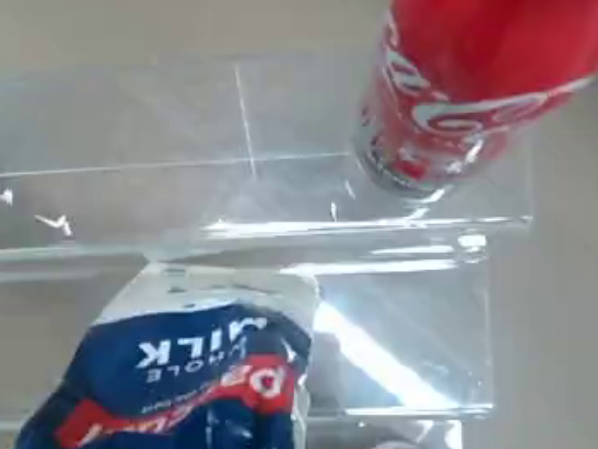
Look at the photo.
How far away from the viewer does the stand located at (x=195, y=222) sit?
0.264 m.
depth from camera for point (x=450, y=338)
0.333 m.
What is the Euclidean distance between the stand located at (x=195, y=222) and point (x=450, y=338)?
0.146 m.
